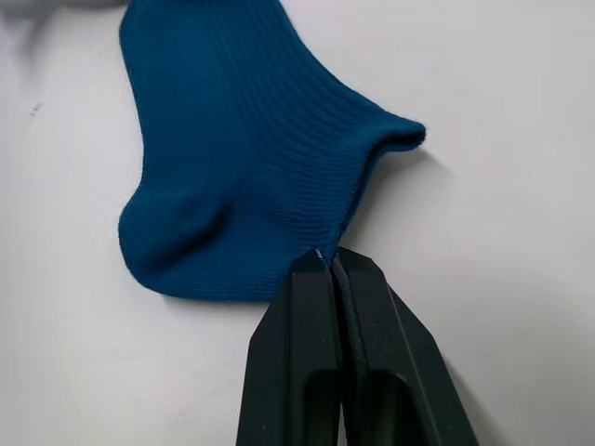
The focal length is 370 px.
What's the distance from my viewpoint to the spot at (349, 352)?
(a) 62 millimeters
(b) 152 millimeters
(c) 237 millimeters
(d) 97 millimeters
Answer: a
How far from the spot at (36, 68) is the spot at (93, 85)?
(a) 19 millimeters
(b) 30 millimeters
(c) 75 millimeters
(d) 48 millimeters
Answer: d
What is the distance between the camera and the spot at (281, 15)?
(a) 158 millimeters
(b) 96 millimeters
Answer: a
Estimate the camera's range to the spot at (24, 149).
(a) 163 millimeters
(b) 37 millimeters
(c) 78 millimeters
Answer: a
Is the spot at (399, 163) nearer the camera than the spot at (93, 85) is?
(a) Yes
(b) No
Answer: a
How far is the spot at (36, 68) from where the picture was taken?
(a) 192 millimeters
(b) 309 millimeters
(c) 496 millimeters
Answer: a
